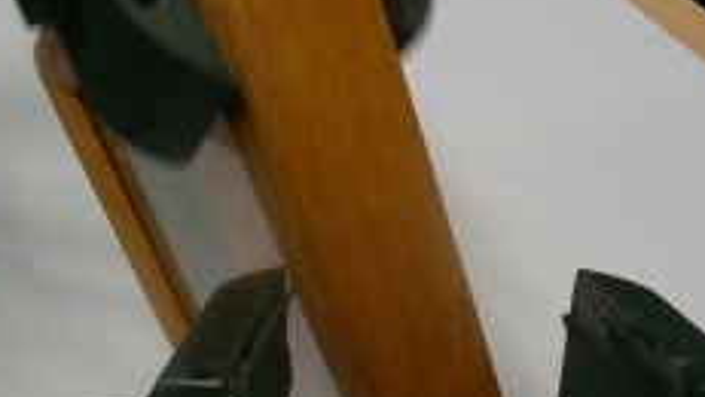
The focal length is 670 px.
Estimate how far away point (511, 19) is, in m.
0.47
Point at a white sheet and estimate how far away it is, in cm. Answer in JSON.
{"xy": [660, 157], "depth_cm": 37.9}
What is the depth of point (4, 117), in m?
0.36
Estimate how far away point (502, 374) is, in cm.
27.5
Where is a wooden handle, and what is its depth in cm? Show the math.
Position in the image: (373, 279)
Opposite edges: (310, 315), (459, 259)
Size in the image = √((459 - 310)² + (315 - 259)²) = 159 px
Physical size ≈ 2.2 cm
Distance from the camera = focal length × physical size / size in the image = 670 × 2.2 / 159 = 9.3 cm
